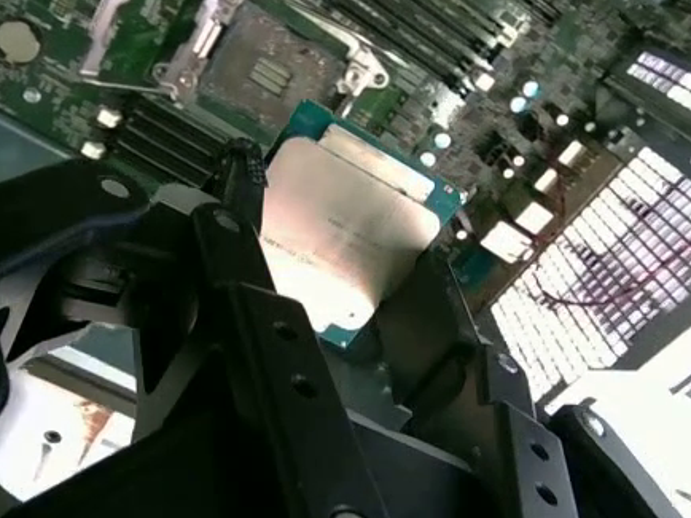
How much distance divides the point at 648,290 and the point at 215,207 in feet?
0.661

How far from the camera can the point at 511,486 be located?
87 mm

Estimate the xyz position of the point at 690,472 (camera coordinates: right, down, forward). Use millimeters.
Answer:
(275, 171, 525)

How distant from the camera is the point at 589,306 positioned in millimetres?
284

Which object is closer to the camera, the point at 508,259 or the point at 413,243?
the point at 413,243

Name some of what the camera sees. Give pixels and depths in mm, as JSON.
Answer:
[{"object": "load plate", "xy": [150, 23], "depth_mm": 301}]

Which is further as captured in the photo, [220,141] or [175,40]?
[220,141]

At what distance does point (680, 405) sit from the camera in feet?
1.591

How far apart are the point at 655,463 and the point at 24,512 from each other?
551mm

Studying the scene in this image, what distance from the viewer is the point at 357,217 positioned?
0.495 ft

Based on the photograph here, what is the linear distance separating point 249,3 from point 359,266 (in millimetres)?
191

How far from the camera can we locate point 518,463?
92mm

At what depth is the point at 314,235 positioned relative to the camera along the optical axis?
15.2 cm

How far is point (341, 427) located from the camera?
0.078 metres

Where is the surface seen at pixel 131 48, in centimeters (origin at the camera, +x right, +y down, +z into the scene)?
(-10.6, -10.4, 30.6)

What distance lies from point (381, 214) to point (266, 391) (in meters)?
0.081

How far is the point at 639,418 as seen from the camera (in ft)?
1.601
